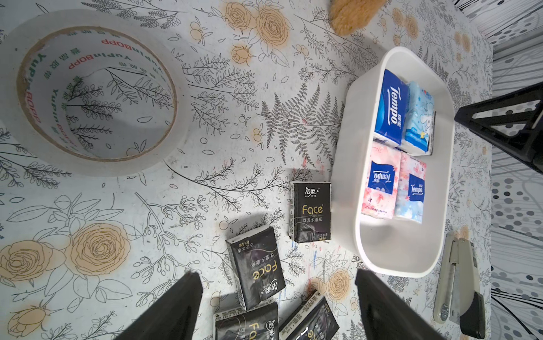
Operator: What left-right shift would put the TCP in line with the stapler @ (458, 279)? Give it in centimetres. Roughly is fine.
Robot: right: 34
Operator: Is the white storage box @ (397, 244) leftward or rightward of the gripper?
Robot: right
Operator: Along the approach axis only, how far from the fingertips to the stapler @ (458, 279)? Give it in centimetres. Roughly is fine. Number only.
Robot: 17
Operator: how far do the fingers have to go forward to get to the white storage box @ (397, 244)
Give it in centimetres. Roughly is fine. Number only.
Robot: 15
Operator: In the camera on the hand, the stapler @ (458, 279) is how much up or down from the gripper center line? Give it in centimetres. Roughly is fine.
Robot: down: 24
